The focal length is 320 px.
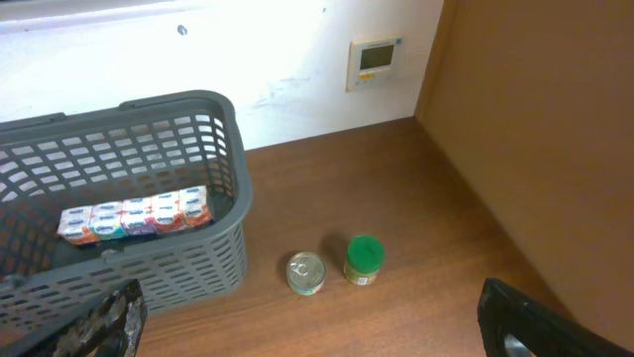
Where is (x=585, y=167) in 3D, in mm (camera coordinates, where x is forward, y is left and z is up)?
(504, -431, 16)

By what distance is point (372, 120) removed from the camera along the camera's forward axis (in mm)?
912

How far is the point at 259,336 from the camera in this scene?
0.559 m

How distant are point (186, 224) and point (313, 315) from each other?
0.300m

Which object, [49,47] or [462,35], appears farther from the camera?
[462,35]

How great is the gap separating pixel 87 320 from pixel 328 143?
0.818m

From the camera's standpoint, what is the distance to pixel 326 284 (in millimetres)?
622

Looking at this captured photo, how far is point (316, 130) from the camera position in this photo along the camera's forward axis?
0.877m

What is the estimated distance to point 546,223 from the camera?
0.599 metres

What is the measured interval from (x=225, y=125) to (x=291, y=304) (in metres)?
0.344

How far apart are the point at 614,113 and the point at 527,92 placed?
14.5 cm

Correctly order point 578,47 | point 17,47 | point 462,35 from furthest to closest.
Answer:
point 462,35
point 17,47
point 578,47

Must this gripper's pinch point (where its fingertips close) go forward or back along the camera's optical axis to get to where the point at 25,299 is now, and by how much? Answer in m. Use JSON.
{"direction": "forward", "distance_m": 0.286}

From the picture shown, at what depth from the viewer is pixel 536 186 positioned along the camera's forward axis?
1.970 feet

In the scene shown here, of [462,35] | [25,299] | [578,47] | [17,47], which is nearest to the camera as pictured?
[25,299]

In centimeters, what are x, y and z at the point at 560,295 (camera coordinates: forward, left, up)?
(60.3, -46.7, -22.3)

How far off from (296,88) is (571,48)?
1.680 feet

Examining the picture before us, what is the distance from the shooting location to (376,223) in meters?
0.711

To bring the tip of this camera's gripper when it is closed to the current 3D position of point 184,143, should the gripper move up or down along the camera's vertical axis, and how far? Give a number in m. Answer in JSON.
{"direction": "up", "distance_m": 0.101}

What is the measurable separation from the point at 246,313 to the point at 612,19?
0.713 meters

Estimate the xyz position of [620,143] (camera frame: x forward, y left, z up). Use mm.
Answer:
(449, -432, 48)

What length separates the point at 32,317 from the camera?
42.7cm

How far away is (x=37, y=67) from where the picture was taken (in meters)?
0.568

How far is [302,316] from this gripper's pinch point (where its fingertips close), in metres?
0.534

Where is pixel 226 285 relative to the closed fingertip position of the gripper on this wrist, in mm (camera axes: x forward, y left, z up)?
(453, 150, -149)

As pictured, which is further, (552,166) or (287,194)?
(287,194)

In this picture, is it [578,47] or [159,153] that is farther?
[159,153]
